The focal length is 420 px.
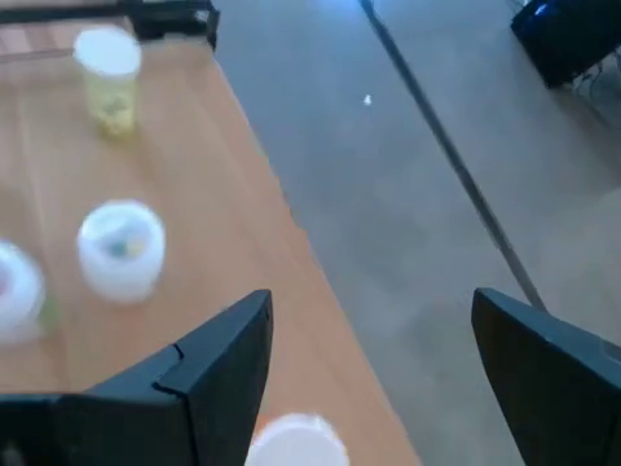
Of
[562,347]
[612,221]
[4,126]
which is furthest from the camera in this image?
[612,221]

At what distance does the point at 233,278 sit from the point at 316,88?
153.3cm

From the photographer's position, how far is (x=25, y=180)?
22.6cm

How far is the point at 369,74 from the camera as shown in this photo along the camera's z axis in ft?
5.906

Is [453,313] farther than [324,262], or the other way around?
[453,313]

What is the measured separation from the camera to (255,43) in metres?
1.623

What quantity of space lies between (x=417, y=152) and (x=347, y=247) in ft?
1.919

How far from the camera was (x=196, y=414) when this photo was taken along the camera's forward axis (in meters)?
0.062

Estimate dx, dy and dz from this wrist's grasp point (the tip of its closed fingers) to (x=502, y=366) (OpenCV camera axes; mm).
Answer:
(23, 11, -21)

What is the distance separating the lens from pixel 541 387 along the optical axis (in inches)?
2.91

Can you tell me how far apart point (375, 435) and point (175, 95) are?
0.808 ft

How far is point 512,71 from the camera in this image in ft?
7.313

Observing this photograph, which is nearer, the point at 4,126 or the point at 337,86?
the point at 4,126

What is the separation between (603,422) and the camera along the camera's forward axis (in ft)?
0.193

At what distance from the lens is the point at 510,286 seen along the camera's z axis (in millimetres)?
1699

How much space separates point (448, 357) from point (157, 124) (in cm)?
143.9

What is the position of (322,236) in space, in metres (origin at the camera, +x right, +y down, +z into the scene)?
(0.046, 0.011, 1.450)

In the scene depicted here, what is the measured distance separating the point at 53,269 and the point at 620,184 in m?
2.843

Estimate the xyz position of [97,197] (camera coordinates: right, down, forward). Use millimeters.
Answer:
(-116, -19, 236)

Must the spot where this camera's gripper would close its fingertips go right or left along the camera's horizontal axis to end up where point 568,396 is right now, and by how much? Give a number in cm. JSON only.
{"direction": "right", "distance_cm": 2.5}

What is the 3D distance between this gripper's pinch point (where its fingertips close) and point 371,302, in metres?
1.356

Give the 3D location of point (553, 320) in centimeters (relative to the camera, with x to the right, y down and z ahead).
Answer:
(4.9, 1.8, 8.1)

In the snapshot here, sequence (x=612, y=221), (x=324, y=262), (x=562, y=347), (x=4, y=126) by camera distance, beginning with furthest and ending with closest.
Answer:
(x=612, y=221)
(x=324, y=262)
(x=4, y=126)
(x=562, y=347)

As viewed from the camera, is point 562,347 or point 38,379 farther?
point 38,379

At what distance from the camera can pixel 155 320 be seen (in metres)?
0.227

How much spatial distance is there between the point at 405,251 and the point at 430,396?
51.5 cm

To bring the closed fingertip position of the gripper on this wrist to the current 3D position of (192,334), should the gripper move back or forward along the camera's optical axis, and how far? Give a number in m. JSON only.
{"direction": "back", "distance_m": 0.028}
